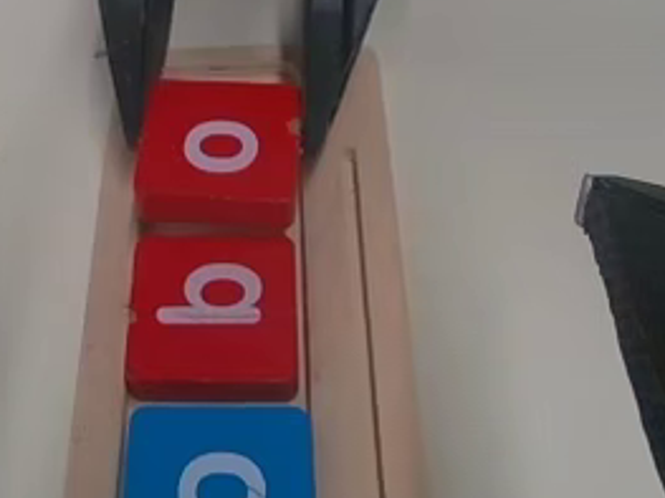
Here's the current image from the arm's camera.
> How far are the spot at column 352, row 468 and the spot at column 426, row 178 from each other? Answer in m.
0.067 metres
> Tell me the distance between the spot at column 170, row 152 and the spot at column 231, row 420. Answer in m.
0.055 metres
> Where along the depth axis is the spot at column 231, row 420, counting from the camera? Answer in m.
0.168 metres
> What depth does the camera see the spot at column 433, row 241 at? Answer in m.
0.207 metres
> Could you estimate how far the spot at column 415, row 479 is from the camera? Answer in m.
0.180 metres
